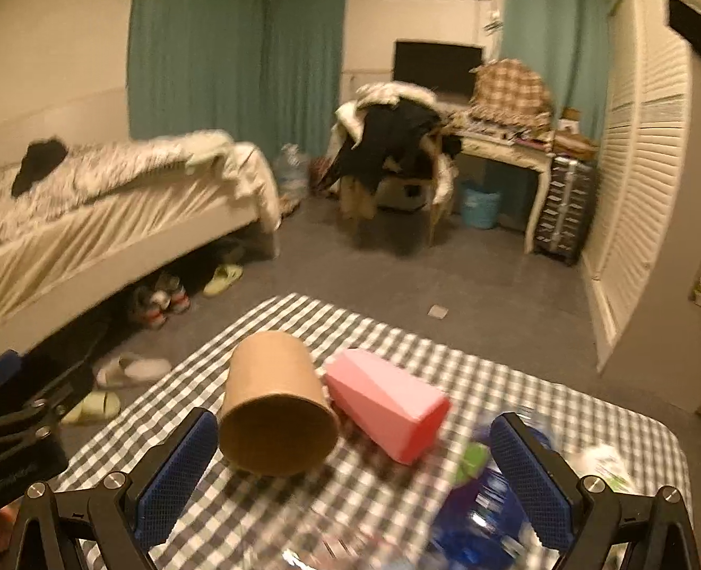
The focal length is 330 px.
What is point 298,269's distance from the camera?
5.315ft

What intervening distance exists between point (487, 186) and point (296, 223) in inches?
58.20

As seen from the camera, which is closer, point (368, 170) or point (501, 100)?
point (368, 170)

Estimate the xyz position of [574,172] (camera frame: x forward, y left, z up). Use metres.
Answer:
(1.630, -1.404, 0.749)

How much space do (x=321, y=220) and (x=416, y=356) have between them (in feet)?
6.597

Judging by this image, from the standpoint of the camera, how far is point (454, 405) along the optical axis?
287 millimetres

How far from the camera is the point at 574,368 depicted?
3.480ft

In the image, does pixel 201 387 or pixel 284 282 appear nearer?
pixel 201 387

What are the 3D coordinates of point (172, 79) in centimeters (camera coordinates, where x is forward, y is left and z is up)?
(212.1, 153.3, 183.1)

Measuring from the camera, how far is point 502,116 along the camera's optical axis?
191.2 centimetres

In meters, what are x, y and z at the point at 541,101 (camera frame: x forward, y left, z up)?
(1.782, -1.338, 1.357)

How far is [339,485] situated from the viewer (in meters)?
0.214

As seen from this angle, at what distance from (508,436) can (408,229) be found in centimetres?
217.6

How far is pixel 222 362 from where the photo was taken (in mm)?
318

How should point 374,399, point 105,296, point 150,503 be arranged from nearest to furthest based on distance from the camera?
1. point 150,503
2. point 374,399
3. point 105,296

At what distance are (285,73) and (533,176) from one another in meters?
2.643

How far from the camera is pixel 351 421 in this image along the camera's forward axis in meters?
0.269

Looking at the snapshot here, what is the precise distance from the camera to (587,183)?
1.608 metres

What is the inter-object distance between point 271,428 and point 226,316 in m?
1.093

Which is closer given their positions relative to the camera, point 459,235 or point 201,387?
point 201,387

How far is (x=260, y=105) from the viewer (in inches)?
124.04

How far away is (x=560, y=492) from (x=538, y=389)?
0.294 meters

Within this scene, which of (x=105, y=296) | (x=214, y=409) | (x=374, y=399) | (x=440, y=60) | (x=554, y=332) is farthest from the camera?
(x=440, y=60)
